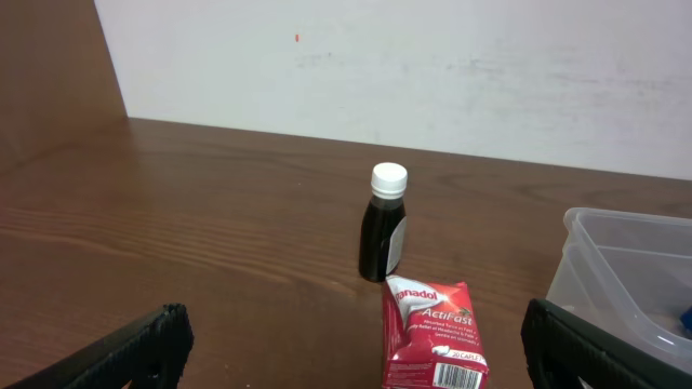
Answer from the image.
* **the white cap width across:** 2.8 centimetres.
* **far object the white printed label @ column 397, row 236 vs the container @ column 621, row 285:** The white printed label.
